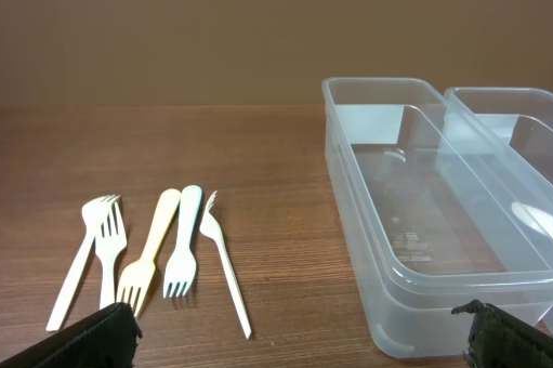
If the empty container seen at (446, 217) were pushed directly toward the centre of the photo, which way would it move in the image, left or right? left
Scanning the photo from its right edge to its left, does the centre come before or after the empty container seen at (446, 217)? after
